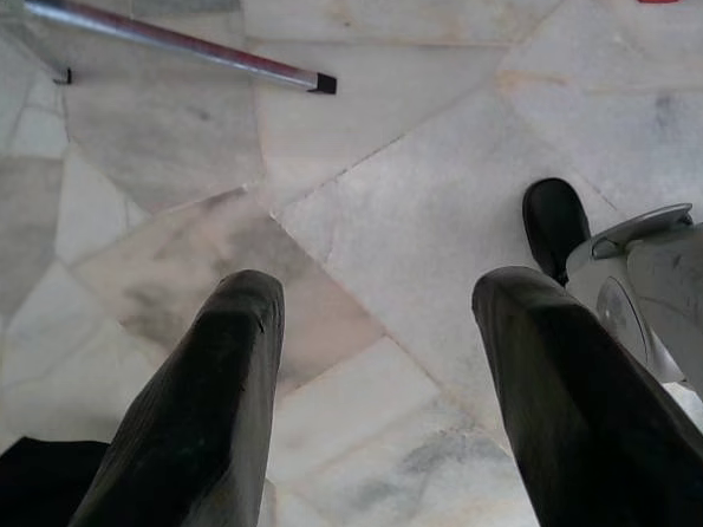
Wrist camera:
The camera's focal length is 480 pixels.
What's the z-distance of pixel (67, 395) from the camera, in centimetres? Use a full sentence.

In this image, the depth of pixel (67, 395) is roughly 80.9 cm.

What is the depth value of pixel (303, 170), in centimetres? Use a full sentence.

Seen from the camera, pixel (303, 170) lies at a depth of 66.0 cm.

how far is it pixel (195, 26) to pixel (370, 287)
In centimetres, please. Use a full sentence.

From pixel (195, 26) to pixel (370, 287) it is 43.3 cm.

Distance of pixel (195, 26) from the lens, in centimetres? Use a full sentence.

The distance between the lens and pixel (195, 26) is 65.6 cm.

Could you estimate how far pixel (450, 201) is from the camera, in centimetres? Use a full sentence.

The picture puts pixel (450, 201) at a depth of 63.6 cm.

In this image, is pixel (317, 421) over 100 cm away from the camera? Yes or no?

No.

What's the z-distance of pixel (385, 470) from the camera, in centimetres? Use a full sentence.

The estimated depth of pixel (385, 470) from the camera is 70.4 cm.

